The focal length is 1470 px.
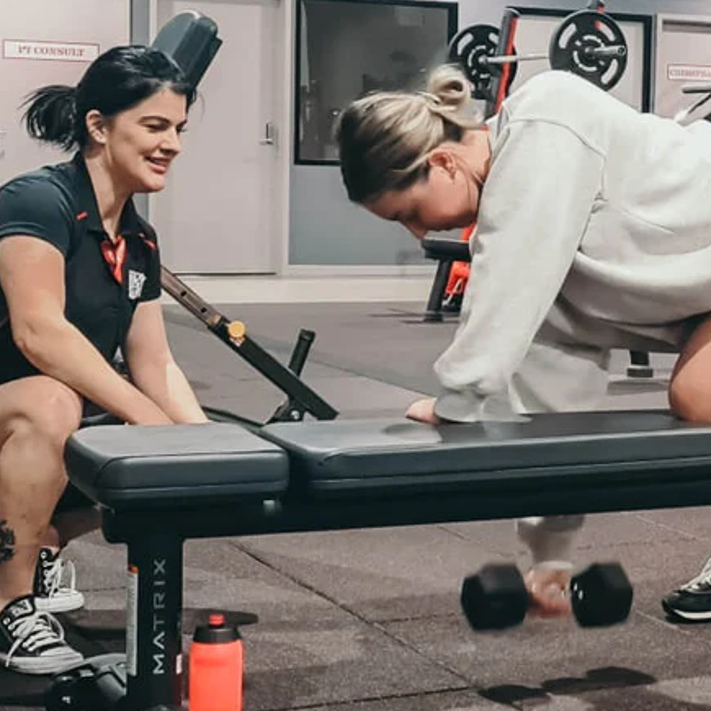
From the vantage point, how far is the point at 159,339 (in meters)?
2.55

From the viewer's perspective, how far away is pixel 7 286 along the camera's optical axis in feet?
7.46

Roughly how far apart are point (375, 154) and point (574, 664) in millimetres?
951

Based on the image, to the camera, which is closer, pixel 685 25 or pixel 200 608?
pixel 200 608

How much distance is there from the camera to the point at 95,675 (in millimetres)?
2073

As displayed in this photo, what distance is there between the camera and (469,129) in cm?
205

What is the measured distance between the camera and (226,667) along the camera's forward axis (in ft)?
6.33

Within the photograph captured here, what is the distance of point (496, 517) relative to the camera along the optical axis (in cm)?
199

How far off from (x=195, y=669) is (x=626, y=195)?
0.88 m

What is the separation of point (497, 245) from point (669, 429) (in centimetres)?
35

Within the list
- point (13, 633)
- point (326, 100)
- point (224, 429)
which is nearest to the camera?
point (224, 429)

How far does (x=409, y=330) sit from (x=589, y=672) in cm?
529

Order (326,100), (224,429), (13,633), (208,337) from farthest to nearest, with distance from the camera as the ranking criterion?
(326,100)
(208,337)
(13,633)
(224,429)

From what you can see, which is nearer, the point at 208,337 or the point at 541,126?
the point at 541,126

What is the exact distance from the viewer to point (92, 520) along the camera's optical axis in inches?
99.0

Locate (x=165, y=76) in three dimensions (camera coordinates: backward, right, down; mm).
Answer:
(-2359, -306, -451)

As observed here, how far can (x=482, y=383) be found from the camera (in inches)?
78.6

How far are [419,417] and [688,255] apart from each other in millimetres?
459

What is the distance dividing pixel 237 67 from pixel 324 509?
8027mm

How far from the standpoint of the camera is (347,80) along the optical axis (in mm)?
9851

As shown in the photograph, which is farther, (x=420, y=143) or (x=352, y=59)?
(x=352, y=59)

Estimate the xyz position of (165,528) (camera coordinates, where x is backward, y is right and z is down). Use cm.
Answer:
(-182, -23, 21)

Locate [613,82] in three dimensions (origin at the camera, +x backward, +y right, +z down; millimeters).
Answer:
(-7867, 1400, -1478)
